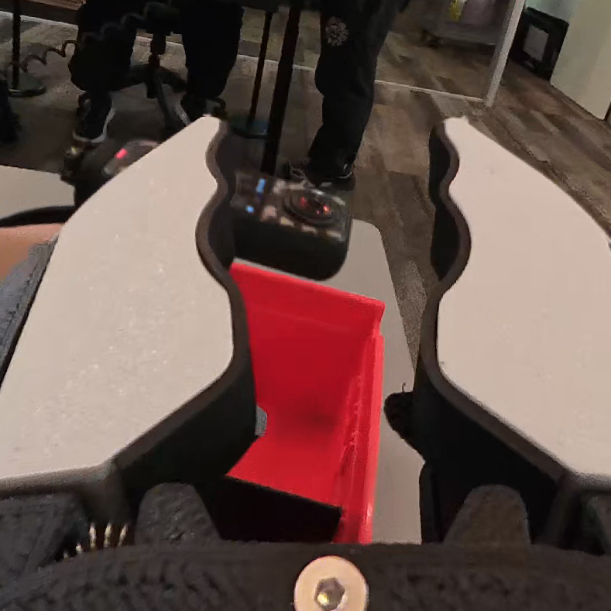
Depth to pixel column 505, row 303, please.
about 8.3 cm
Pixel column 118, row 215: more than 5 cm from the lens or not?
yes
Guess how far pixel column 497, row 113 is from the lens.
about 386.5 cm
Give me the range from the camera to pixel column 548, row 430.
about 7.0 cm
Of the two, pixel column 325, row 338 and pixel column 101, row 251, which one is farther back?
pixel column 325, row 338
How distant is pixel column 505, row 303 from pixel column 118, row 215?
about 6.0 cm
